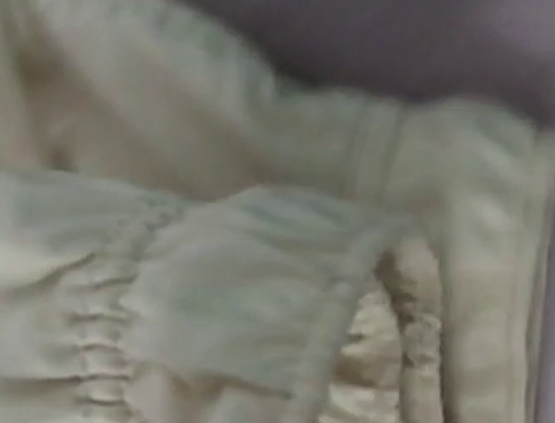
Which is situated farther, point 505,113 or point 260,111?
point 260,111

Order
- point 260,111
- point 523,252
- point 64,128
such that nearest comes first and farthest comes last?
point 523,252, point 260,111, point 64,128

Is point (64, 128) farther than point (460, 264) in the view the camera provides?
Yes

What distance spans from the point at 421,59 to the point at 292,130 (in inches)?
1.46

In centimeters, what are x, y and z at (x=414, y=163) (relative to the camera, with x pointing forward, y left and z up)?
(16.5, -3.2, 1.1)

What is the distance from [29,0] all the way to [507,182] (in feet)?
0.511

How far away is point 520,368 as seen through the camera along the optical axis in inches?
6.45

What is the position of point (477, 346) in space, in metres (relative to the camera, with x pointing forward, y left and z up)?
(0.166, -0.049, -0.033)

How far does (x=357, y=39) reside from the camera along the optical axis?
0.174 m

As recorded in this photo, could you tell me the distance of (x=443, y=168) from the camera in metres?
0.161

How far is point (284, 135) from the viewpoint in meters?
0.180

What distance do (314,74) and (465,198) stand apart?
0.052 metres

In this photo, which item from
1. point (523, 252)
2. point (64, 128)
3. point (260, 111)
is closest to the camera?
point (523, 252)

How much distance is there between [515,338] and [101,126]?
0.437 feet

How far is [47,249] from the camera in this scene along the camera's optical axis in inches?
4.97

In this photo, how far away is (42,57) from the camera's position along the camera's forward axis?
0.215 m

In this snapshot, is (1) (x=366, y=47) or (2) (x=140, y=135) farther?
(2) (x=140, y=135)

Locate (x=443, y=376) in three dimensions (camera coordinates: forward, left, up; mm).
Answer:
(172, -42, -42)

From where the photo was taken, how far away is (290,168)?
0.589ft

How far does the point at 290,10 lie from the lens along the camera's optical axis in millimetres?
181

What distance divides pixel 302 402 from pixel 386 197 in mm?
90

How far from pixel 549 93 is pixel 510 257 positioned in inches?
1.53

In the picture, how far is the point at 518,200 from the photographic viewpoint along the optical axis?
0.155 metres
